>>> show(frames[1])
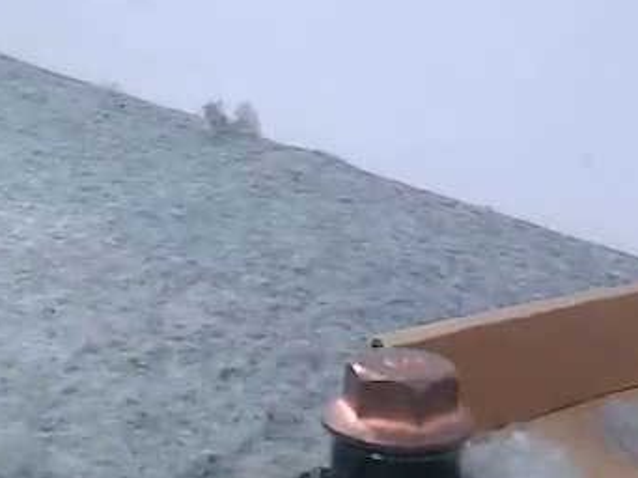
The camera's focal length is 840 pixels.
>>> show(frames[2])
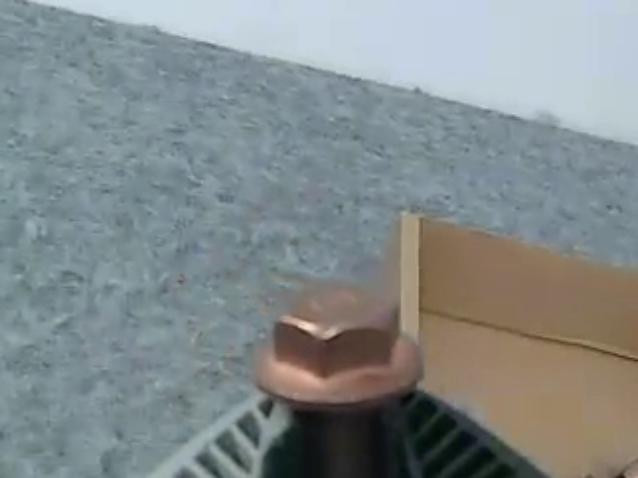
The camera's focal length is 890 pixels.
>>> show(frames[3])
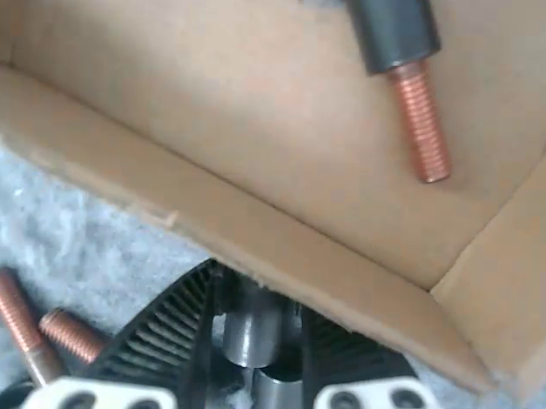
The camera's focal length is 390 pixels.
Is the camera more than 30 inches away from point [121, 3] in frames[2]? no
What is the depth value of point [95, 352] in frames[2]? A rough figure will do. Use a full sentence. The z-distance from the camera to point [95, 352] in frames[2] is 10 inches.
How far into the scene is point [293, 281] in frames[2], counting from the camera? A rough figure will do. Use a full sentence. The camera is separated from point [293, 281] in frames[2] by 11 inches.
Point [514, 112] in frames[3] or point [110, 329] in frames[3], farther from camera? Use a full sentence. Of point [514, 112] in frames[3] and point [110, 329] in frames[3], the more distant from the viewpoint is point [110, 329] in frames[3].
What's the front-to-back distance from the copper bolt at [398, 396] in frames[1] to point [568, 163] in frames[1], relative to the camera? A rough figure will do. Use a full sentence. The difference in camera distance, point [568, 163] in frames[1] minus the copper bolt at [398, 396] in frames[1], is 12 inches.
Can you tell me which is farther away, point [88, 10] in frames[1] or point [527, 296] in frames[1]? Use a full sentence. Of point [88, 10] in frames[1] and point [527, 296] in frames[1], the camera is farther from point [88, 10] in frames[1].
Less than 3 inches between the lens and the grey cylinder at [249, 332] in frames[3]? no
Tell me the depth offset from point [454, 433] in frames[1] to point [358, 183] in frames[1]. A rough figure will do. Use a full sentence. Compared with point [454, 433] in frames[1], point [358, 183] in frames[1] is farther from the lens by 14 inches.
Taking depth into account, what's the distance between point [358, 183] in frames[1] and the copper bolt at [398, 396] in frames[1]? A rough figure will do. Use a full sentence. Measured point to point, point [358, 183] in frames[1] and the copper bolt at [398, 396] in frames[1] are 14 inches apart.
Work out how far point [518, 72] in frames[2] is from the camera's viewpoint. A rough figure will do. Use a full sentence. From the lens, point [518, 72] in frames[2] is about 16 inches away.
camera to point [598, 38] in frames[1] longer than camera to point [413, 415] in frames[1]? yes
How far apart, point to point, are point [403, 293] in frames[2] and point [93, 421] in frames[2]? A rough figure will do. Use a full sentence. The actual distance between point [403, 293] in frames[2] and point [93, 421] in frames[2] is close to 4 inches.
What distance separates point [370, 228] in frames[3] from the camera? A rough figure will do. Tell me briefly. The depth of point [370, 228] in frames[3] is 4 inches.
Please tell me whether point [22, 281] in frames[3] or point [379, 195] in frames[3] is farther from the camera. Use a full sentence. Measured from the camera, the farther of point [22, 281] in frames[3] and point [379, 195] in frames[3] is point [22, 281] in frames[3].
